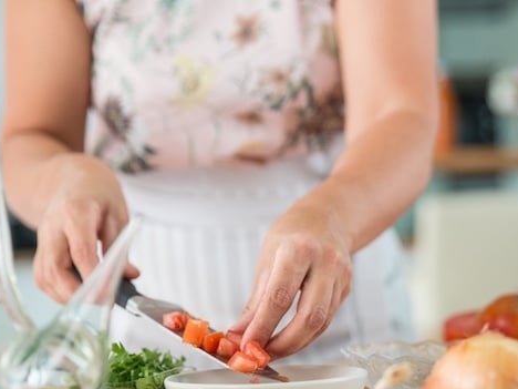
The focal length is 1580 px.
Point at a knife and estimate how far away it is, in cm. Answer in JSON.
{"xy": [161, 309], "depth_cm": 114.5}
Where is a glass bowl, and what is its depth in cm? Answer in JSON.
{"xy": [392, 356], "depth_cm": 116.2}
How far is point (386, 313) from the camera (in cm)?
164.4
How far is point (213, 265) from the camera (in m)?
1.605
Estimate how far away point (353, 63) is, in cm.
141.5
